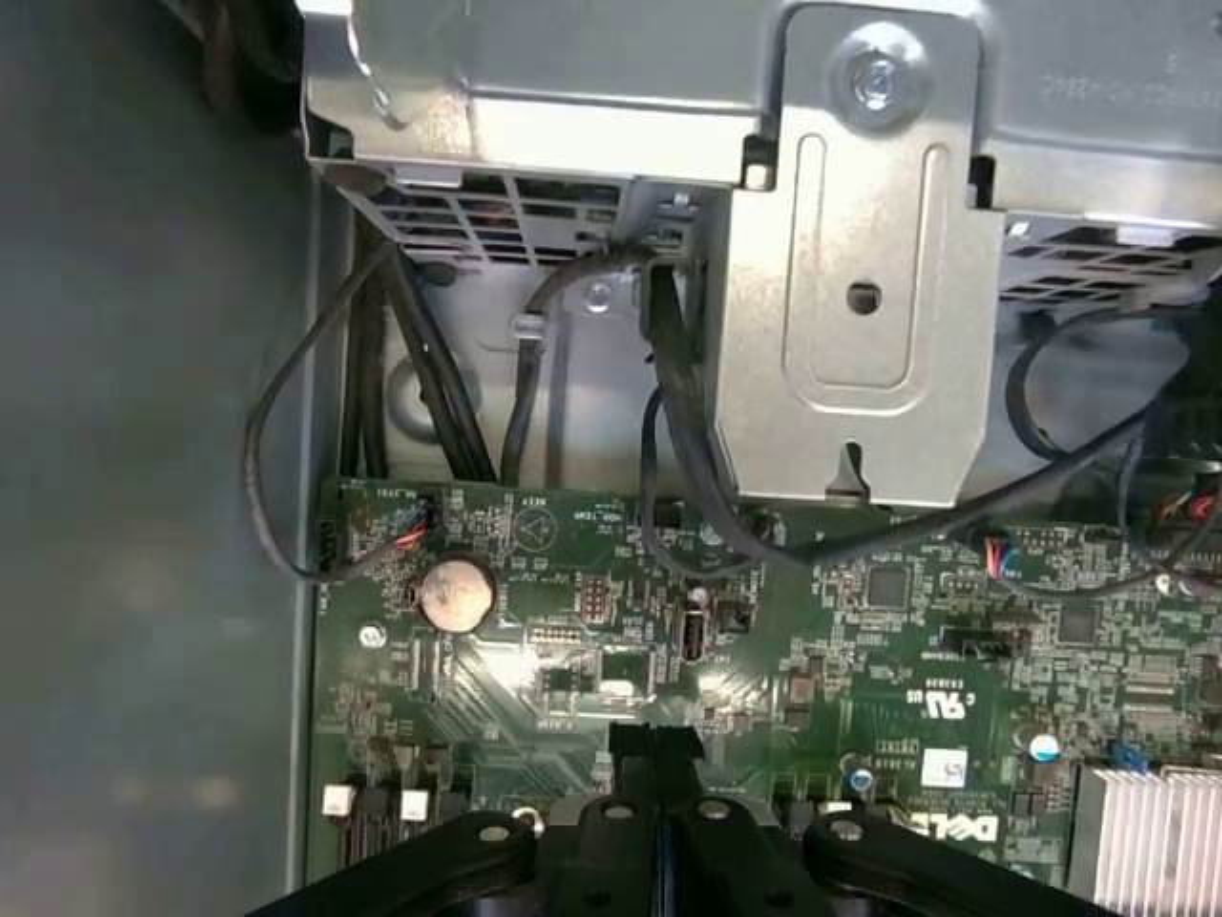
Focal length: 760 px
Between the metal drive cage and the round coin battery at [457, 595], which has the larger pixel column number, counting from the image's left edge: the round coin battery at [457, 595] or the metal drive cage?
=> the metal drive cage
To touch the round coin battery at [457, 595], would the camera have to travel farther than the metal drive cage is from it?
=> yes
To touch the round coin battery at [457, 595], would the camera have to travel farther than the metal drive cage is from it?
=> yes
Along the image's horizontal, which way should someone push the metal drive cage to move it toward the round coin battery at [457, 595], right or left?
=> left
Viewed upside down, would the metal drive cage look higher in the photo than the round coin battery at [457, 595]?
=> no
